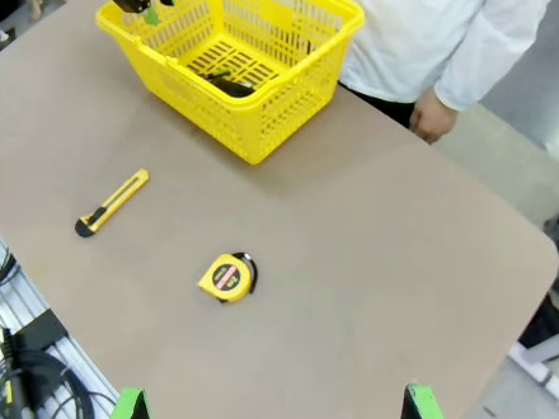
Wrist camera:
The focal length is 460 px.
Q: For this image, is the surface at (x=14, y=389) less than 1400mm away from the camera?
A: Yes.
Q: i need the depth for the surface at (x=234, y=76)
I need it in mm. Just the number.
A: 802
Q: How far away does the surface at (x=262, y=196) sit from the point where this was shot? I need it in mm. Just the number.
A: 686
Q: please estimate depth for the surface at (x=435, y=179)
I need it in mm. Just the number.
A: 688
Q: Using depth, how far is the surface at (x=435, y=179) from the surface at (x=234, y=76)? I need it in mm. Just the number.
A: 388
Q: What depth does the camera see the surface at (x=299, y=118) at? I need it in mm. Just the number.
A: 700
